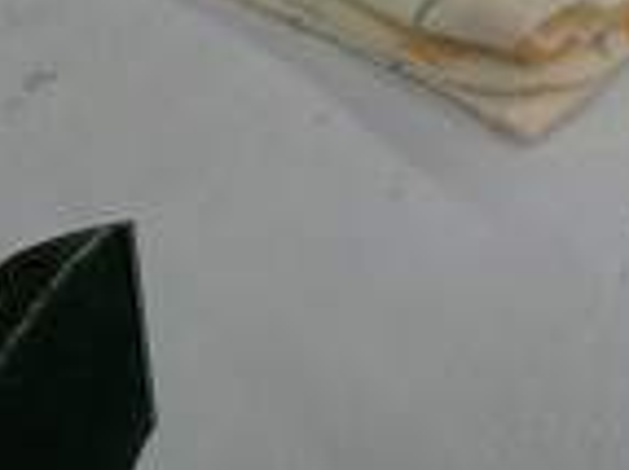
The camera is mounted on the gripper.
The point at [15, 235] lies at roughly 23.2 centimeters from the camera.
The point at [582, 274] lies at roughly 19.4 centimeters from the camera.
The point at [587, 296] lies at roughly 19.0 centimeters from the camera.
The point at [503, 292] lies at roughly 19.5 centimeters from the camera.
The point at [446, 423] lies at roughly 17.8 centimeters from the camera.
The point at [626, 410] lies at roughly 17.2 centimeters from the camera.
